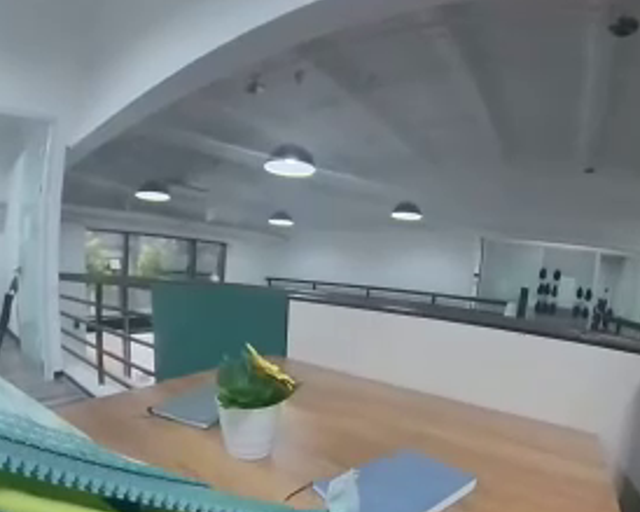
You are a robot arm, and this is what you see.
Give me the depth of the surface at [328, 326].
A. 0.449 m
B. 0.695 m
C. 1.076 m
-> C
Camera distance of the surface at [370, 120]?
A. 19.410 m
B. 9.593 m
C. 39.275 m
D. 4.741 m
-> D
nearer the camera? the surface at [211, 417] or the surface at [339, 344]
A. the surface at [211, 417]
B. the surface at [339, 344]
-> A
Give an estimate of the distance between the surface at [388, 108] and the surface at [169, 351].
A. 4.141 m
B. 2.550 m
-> A
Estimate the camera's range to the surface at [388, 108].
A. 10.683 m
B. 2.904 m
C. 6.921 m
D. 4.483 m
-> D
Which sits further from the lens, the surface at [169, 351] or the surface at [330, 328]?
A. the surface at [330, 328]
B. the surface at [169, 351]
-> B
